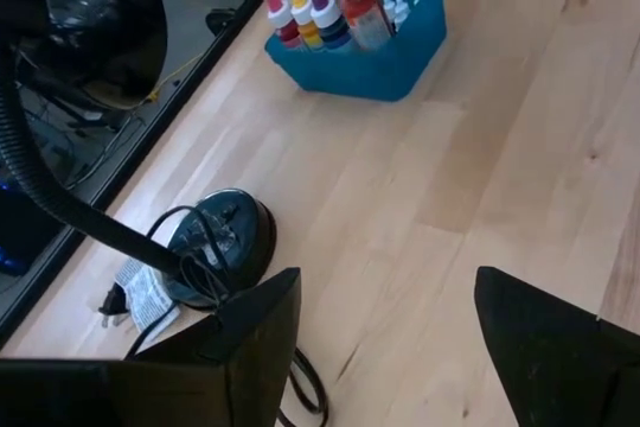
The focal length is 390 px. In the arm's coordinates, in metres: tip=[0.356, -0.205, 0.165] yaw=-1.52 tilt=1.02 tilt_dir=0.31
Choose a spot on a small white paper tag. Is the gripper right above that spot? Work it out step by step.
Small white paper tag: pixel (142, 291)
Spot straight below the gripper: (464, 396)
Offset right in the picture ≈ -0.306 m
Offset up in the picture ≈ 0.123 m
Picture right, in the arm's axes = (cos(yaw), sin(yaw)) = (cos(-1.52), sin(-1.52)) = (0.051, -0.999)
Picture up, in the arm's axes = (-sin(yaw), cos(yaw)) = (0.999, 0.051)
Move = offset right · picture right + offset up · picture up = -0.306 · (0.051, -0.999) + 0.123 · (0.999, 0.051) = (0.107, 0.312) m
New position = tip + move = (0.356, -0.205) + (0.107, 0.312) = (0.463, 0.107) m
Length of the move = √(0.107² + 0.312²) = 0.330 m
Lined up (within 0.02 m)? 0.330 ≥ 0.02, so no
